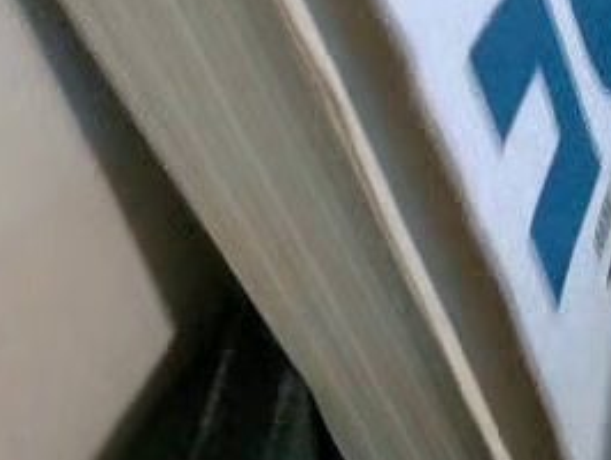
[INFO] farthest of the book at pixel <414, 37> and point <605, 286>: point <605, 286>
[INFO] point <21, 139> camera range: 75 mm
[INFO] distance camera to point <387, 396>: 78 mm
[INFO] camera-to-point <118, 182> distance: 81 mm
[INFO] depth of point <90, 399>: 79 mm
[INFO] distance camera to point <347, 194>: 69 mm
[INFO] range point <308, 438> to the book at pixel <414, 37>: 34 mm
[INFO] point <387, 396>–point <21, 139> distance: 35 mm
